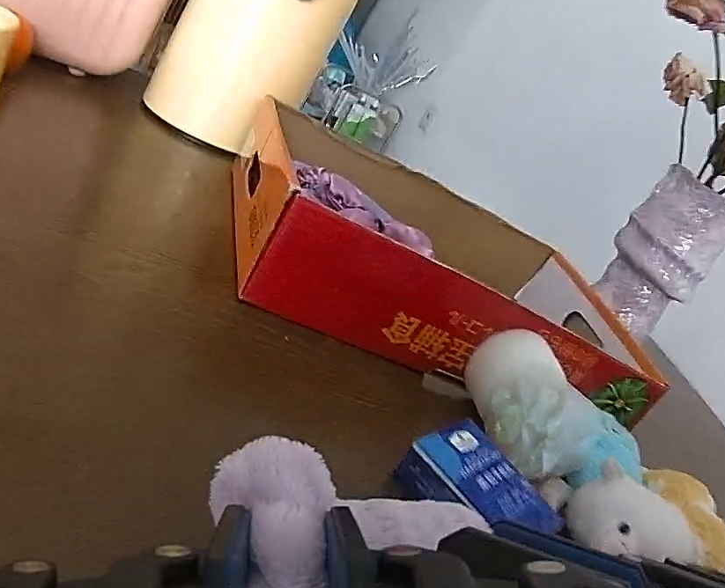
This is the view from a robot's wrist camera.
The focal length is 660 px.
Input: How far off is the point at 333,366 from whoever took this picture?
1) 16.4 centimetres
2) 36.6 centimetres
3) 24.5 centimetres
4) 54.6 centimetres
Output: 2
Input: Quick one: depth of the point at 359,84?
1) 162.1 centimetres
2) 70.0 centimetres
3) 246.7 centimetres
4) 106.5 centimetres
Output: 3
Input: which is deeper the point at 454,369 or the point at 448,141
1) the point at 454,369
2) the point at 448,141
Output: 2
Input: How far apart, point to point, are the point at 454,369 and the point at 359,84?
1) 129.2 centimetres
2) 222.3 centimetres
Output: 2
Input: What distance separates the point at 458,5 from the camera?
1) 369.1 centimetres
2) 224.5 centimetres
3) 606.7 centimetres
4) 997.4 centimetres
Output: 2
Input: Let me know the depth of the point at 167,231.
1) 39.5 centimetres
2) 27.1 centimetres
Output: 1
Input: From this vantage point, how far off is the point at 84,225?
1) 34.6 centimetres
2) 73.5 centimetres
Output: 1
